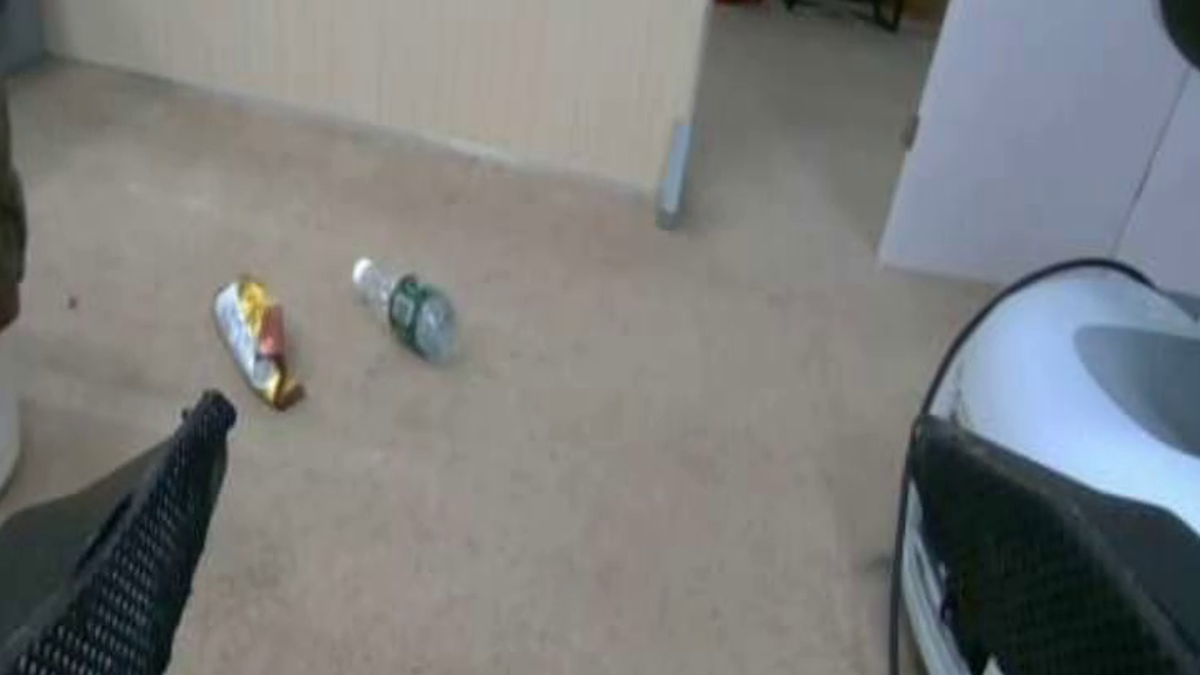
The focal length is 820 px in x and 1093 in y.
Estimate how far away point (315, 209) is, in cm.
124.6
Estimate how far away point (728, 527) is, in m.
0.826
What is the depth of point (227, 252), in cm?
110.6
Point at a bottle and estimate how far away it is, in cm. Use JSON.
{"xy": [409, 303], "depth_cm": 95.9}
